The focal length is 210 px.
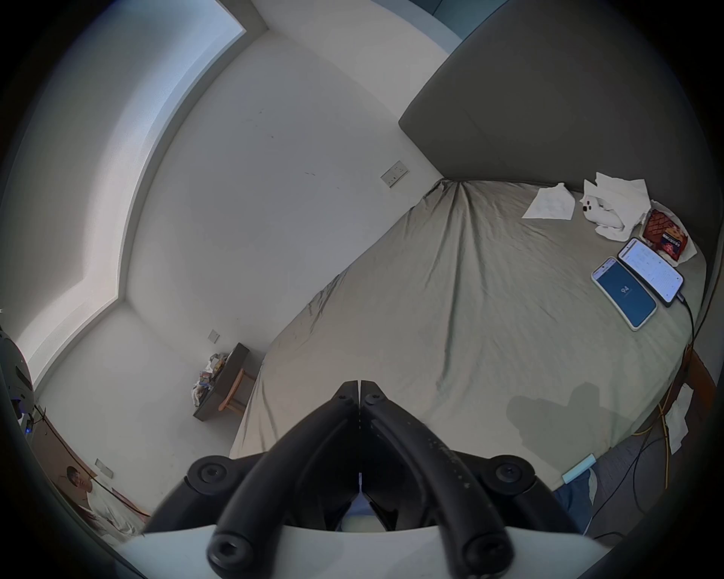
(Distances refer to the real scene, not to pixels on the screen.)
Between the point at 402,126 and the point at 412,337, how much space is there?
120.4 centimetres

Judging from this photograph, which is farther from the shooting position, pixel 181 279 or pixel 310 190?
pixel 181 279

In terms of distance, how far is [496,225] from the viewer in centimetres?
57.3

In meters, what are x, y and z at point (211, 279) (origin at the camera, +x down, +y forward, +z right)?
(-0.087, 1.543, -1.292)

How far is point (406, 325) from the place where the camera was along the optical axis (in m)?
0.622

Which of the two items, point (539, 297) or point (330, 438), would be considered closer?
point (330, 438)

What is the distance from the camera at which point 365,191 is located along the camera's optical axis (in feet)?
4.326

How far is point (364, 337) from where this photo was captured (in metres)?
0.755

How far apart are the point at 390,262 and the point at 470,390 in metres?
0.759

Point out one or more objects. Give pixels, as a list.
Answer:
- headboard (568, 97)
- snack packet (667, 235)

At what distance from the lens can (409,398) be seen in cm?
43.5

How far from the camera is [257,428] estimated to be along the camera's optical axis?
2.842 feet

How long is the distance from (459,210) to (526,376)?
757 mm

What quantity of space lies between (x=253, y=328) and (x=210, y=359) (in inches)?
27.71

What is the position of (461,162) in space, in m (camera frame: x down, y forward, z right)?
(-0.624, 0.857, 0.486)

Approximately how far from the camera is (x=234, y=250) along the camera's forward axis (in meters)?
1.450

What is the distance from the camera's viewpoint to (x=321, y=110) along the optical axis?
1053 mm

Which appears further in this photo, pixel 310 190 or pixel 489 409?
pixel 310 190
